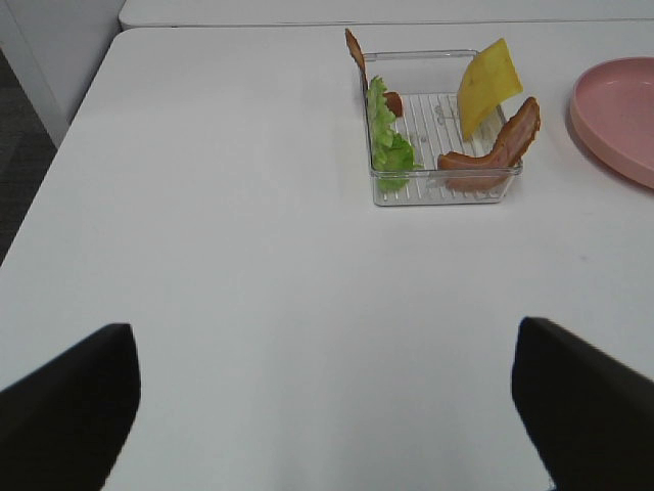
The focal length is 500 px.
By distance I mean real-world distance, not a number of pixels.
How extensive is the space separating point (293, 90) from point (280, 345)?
32.7cm

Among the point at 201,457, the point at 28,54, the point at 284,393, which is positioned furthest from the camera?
the point at 28,54

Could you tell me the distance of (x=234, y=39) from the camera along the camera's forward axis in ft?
2.189

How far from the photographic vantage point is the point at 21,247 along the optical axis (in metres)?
0.447

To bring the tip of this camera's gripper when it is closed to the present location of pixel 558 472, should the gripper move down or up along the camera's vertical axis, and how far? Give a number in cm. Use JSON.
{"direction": "down", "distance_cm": 1.9}

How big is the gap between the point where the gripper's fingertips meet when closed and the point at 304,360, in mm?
264

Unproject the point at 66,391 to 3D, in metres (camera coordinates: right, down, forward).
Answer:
(-0.045, 0.030, 0.090)

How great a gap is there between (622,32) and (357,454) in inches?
25.14

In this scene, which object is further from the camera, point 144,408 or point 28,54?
point 28,54

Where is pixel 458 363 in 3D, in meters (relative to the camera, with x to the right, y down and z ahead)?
(0.098, 0.103, 0.373)

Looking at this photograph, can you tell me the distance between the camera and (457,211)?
1.548 ft

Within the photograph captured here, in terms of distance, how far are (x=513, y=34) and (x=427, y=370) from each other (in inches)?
19.50

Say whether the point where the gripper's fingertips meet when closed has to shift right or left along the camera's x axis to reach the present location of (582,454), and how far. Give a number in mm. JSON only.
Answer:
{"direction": "right", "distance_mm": 48}

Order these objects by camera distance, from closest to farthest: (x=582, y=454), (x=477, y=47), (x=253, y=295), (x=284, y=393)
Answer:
1. (x=582, y=454)
2. (x=284, y=393)
3. (x=253, y=295)
4. (x=477, y=47)

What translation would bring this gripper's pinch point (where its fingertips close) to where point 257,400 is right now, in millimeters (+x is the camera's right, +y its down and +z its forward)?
(-48, 93, 235)

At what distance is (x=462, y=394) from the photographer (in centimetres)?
35.8

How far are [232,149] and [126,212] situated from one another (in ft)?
0.408

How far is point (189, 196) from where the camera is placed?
485 mm

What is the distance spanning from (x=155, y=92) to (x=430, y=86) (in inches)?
12.63

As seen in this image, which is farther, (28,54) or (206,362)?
(28,54)

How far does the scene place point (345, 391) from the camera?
359 millimetres

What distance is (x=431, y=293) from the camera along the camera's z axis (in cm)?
41.3

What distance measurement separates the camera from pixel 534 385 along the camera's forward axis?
11.1 cm

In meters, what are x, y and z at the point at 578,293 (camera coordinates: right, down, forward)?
(0.206, 0.057, 0.413)

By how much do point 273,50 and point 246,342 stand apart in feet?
1.338

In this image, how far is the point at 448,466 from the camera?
326mm
